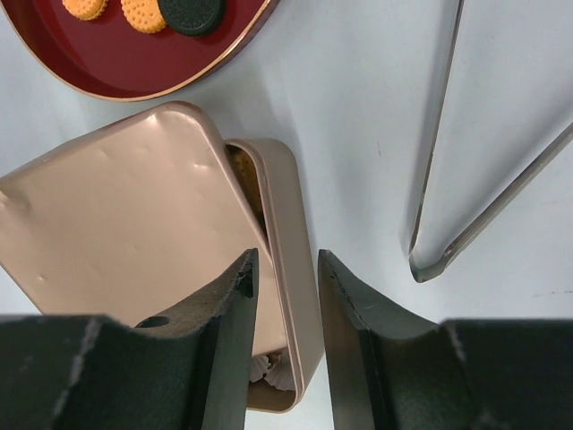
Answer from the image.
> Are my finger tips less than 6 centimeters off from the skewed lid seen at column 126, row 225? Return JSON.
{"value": false}
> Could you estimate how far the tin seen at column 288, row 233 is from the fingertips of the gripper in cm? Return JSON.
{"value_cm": 7.8}
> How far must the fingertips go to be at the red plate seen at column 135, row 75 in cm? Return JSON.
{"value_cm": 23.1}
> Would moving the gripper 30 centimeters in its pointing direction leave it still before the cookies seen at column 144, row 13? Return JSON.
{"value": false}
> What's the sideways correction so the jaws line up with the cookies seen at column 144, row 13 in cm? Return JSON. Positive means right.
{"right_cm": -10.9}
